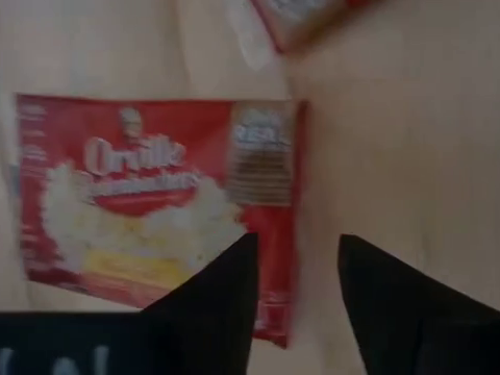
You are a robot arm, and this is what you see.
In the direction the gripper is pointing, how far off is the popcorn bag near x=156, y=209?
Answer:
0.05m.
Right or left: which way to slide the gripper toward the popcorn bag near x=156, y=209?
A: right
B: left
Answer:
B
